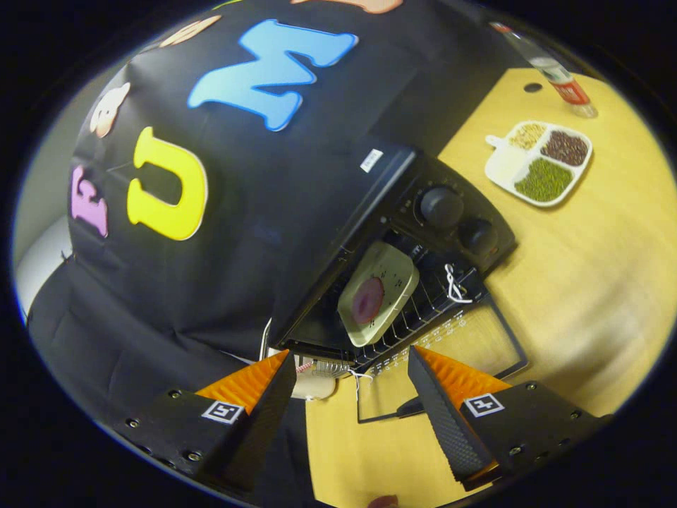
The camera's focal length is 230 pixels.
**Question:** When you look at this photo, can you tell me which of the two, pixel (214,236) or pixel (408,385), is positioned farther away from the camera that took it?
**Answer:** pixel (214,236)

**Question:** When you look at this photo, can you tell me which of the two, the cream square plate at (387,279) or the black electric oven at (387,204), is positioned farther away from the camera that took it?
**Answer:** the cream square plate

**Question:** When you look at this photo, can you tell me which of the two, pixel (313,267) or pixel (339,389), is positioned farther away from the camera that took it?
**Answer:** pixel (339,389)

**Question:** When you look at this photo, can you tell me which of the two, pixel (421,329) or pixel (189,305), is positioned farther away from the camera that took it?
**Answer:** pixel (189,305)

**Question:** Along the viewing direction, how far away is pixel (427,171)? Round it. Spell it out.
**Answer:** fifteen centimetres

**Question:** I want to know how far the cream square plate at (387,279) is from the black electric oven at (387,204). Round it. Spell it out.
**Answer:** fourteen centimetres

